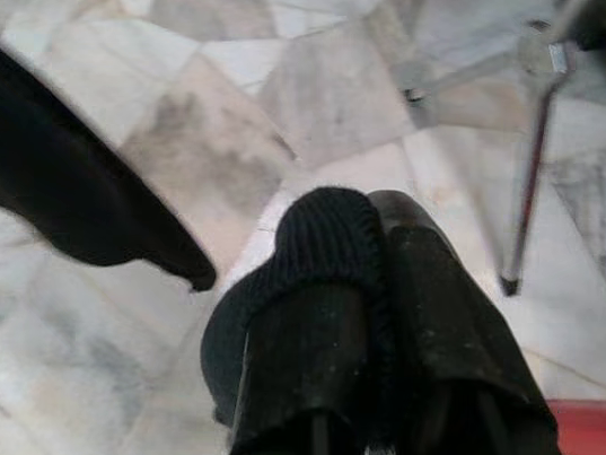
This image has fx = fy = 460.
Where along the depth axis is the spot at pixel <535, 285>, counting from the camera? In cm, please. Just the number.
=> 77.9
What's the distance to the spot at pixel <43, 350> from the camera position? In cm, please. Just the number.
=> 71.0
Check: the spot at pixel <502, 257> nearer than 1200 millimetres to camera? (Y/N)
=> Y.
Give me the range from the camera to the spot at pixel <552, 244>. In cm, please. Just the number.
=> 80.9
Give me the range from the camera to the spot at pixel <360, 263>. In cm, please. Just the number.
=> 6.2
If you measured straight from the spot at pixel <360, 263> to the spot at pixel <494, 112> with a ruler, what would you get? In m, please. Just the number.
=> 0.949
